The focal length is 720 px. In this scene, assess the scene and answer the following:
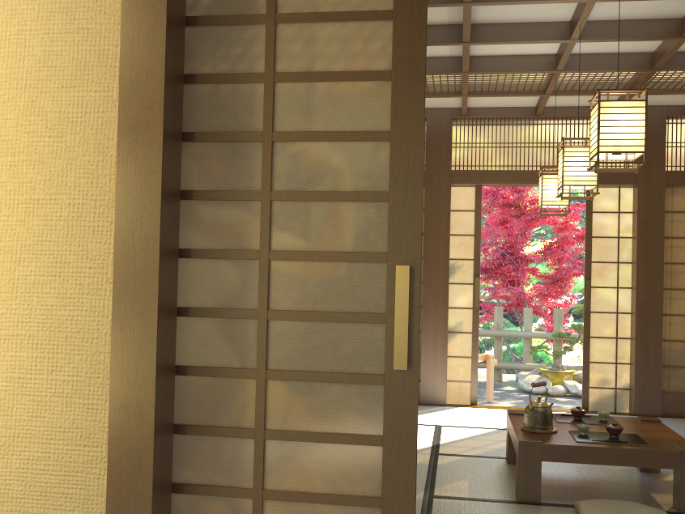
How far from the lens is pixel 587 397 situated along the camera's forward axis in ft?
23.3

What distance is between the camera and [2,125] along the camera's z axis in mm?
2194

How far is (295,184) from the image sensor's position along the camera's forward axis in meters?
2.18

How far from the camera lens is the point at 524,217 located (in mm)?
9777

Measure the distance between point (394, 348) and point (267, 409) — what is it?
0.44 meters

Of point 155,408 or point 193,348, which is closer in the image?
point 155,408

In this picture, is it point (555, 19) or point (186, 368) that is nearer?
point (186, 368)

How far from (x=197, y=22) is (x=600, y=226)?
5.78 meters

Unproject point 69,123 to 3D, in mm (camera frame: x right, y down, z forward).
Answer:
(-815, -398, 2159)

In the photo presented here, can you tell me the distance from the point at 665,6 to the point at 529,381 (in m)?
5.31

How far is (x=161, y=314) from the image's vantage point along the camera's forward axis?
2.07 metres

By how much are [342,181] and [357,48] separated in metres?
0.40

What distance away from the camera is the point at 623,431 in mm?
4399

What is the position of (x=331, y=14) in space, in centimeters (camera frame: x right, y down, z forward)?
(-3, -73, 217)

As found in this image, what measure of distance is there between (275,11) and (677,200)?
231 inches

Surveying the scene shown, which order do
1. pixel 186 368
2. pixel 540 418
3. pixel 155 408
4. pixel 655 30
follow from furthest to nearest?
pixel 655 30, pixel 540 418, pixel 186 368, pixel 155 408

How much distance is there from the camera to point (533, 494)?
4018 millimetres

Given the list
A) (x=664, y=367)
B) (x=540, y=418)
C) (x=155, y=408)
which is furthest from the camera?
(x=664, y=367)

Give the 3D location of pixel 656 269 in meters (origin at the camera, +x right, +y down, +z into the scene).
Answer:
(3.01, 0.12, 6.85)

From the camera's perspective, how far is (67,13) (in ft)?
7.12

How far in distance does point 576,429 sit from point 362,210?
295 cm

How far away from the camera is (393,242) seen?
2.11 m
